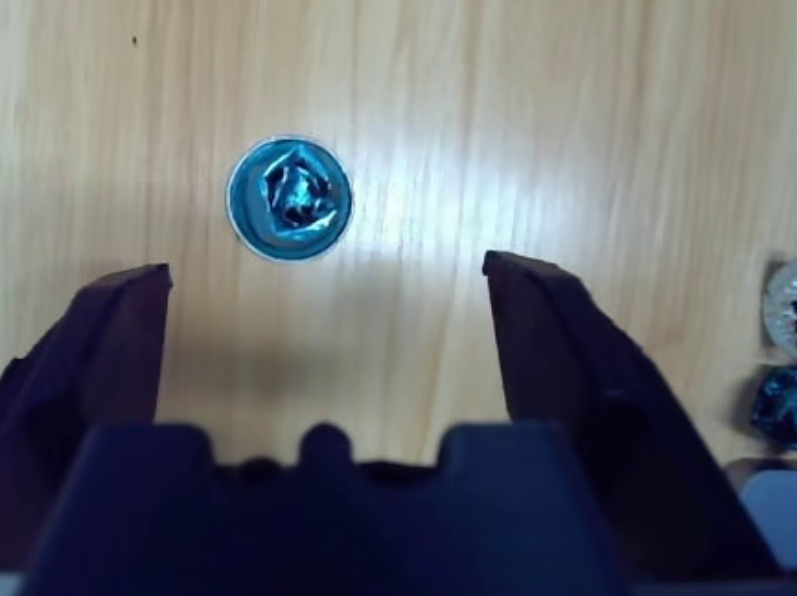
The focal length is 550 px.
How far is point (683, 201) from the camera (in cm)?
17.1
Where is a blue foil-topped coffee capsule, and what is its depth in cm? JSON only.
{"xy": [289, 192], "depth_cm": 13.6}
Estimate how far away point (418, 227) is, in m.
0.164
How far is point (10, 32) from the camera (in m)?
0.148
